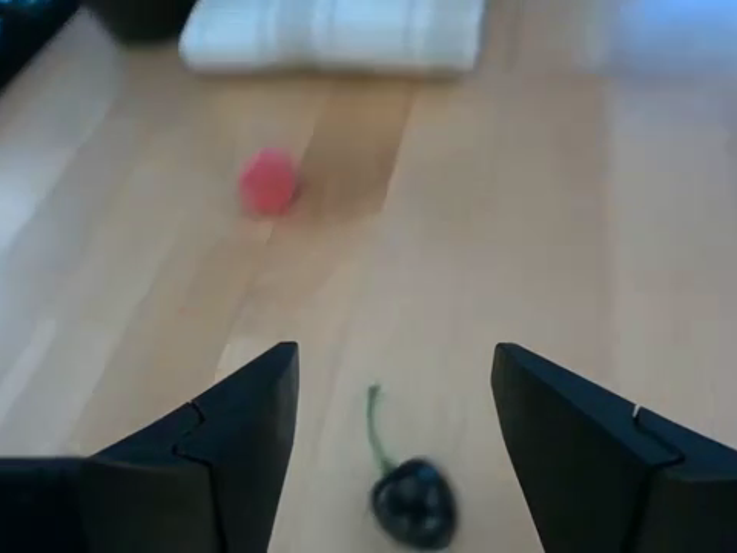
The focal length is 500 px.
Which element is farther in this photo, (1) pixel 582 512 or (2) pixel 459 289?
(2) pixel 459 289

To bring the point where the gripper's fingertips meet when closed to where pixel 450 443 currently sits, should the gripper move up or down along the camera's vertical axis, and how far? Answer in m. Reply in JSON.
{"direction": "down", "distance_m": 0.033}

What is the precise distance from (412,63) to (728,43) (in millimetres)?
155

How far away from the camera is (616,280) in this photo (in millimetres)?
184

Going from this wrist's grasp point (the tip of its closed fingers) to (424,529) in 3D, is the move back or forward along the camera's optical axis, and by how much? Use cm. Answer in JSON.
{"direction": "forward", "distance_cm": 2.6}

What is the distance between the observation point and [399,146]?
0.244m

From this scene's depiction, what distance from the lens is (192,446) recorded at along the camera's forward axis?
0.204 feet

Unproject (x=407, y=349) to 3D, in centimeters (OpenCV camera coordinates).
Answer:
(1.4, 2.7, 18.1)

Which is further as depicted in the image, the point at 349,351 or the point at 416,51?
the point at 416,51

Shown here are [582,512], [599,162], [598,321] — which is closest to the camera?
[582,512]

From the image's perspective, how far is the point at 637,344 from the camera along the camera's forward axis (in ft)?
0.554

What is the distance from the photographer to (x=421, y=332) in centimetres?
18.4

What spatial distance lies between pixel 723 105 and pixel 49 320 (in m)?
0.316

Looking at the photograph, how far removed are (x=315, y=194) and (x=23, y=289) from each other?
14.5 centimetres

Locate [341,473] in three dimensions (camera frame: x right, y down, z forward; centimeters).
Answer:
(-0.9, 6.4, 15.9)

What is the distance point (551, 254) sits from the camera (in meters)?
0.195

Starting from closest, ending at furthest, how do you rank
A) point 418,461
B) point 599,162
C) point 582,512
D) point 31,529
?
point 31,529 → point 582,512 → point 418,461 → point 599,162

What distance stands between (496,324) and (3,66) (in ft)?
1.241

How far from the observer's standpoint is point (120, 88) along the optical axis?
31.8cm

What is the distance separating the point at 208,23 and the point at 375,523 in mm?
268

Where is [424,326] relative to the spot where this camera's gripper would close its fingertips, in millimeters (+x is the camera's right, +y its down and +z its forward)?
(14, -2, 76)

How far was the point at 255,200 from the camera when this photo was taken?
232mm

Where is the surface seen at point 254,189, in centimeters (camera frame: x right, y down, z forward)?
(-5.3, -4.0, 23.0)

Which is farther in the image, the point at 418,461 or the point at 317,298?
the point at 317,298

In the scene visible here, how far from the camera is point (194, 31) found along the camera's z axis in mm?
278

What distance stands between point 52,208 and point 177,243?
87mm

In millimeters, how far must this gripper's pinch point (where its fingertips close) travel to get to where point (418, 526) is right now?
55
